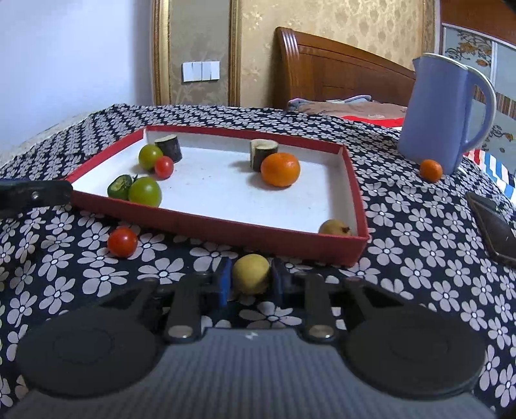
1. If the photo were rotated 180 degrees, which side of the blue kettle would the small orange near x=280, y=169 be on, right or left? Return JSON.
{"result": "right"}
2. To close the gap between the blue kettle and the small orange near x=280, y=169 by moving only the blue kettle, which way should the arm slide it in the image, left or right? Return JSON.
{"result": "left"}
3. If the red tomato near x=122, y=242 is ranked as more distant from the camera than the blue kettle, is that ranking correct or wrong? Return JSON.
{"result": "wrong"}
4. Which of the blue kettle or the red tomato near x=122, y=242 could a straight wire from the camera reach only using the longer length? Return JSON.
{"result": "the blue kettle"}
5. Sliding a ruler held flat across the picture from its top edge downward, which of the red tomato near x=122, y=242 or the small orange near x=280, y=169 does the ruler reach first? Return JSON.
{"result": "the small orange"}
